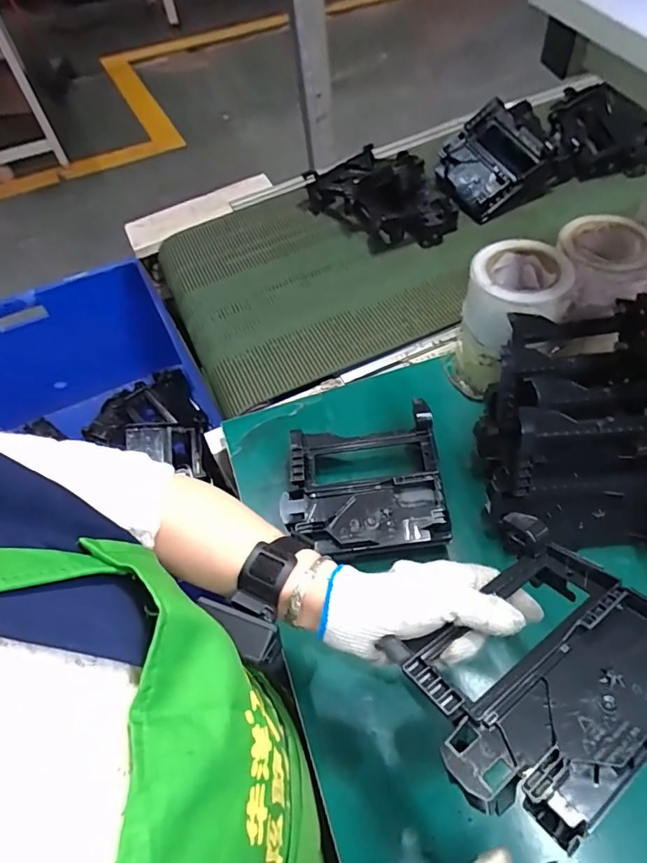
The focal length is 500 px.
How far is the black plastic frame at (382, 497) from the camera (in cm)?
58.0
